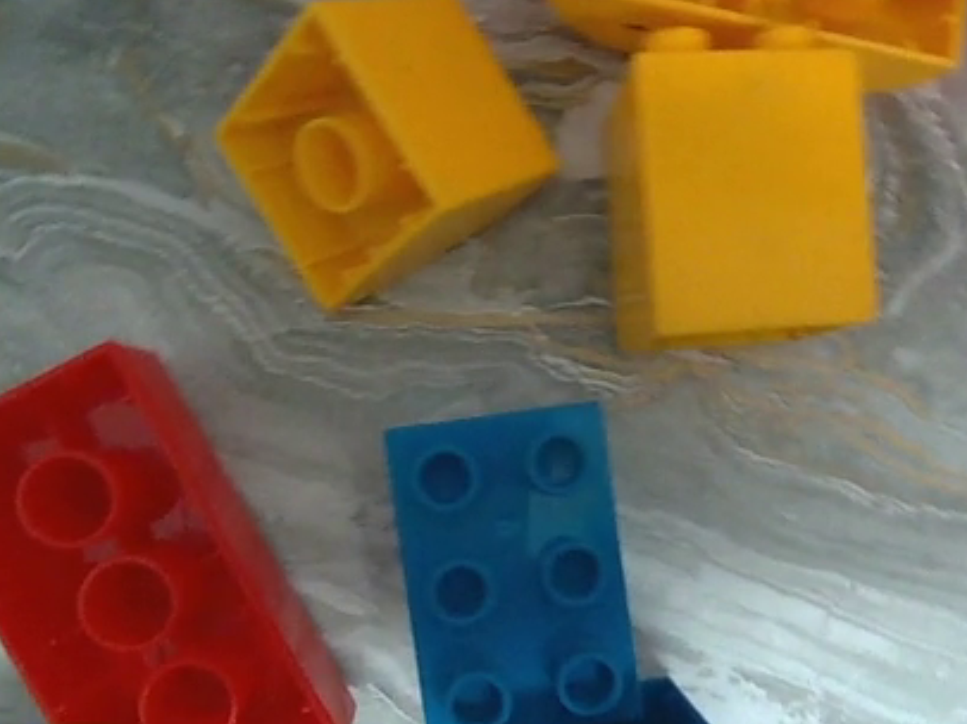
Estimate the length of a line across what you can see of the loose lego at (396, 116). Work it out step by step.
Real size ≈ 4.2 cm
Edge pixels: (255, 206), (495, 55)
Apparent size = sqrt((495 - 255)^2 + (206 - 55)^2) = 284 px
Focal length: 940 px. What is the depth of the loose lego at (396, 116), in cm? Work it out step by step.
Distance from the camera = focal length * real size / apparent size = 940 * 4.2 / 284 = 13.9 cm
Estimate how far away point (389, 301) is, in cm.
15.1
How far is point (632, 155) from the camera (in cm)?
13.0
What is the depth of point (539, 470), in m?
0.134
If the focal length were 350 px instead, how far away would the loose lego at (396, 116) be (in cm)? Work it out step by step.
Distance from the camera = focal length * real size / apparent size = 350 * 4.2 / 284 = 5.2 cm
